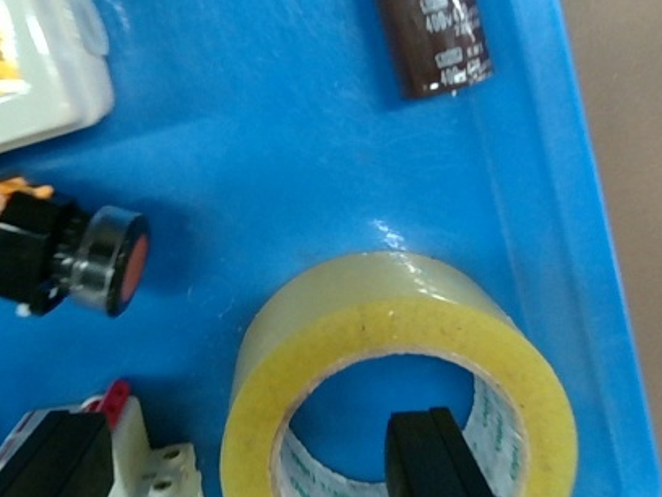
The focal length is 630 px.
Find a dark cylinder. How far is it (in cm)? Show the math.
Location: (430, 21)
Edge pixels: (386, 34), (476, 7)
Span in the image = sqrt((476 - 386)^2 + (34 - 7)^2) = 94 px
Physical span ≈ 2.7 cm
Depth = focal length * physical span / span in the image = 630 * 2.7 / 94 = 18.1 cm
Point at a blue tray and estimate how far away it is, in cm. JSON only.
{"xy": [250, 54], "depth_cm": 20.8}
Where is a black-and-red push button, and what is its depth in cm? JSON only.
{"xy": [57, 257], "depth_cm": 19.4}
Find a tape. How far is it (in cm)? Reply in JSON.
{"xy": [382, 296], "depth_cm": 18.8}
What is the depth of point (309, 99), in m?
0.212
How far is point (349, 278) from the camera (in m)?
0.206
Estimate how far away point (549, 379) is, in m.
0.189
